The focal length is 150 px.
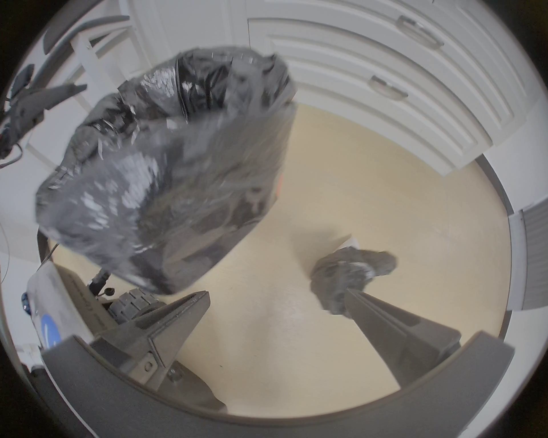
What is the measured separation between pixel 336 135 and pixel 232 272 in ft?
1.488

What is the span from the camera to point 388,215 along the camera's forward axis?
0.319 meters

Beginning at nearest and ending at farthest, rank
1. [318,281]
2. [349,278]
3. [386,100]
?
[349,278] < [318,281] < [386,100]

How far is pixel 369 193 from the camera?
0.334 m

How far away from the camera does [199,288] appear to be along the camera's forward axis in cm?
27.4

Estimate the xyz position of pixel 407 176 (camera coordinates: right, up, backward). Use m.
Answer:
(0.417, 0.132, -0.354)

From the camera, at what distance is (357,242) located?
27.5 cm

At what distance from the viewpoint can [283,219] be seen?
313 mm

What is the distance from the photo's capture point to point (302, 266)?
0.944 ft

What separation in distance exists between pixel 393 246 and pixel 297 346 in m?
0.315

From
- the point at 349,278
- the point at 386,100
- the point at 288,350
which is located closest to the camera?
the point at 349,278

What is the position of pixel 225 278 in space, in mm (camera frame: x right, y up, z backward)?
(-98, -120, -277)

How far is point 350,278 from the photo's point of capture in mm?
131

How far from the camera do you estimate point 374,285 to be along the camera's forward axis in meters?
0.276

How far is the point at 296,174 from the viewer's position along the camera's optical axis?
34.3cm

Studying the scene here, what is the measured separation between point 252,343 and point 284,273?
0.533 ft

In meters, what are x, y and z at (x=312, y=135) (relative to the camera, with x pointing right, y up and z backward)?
(0.108, 0.236, -0.378)

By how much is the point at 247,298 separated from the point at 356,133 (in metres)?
0.544

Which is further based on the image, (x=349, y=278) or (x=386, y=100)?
(x=386, y=100)

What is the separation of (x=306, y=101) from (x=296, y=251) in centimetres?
47.1

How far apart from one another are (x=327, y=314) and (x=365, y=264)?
198 millimetres

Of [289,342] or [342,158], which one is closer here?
[289,342]

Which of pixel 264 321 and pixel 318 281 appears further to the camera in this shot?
pixel 264 321
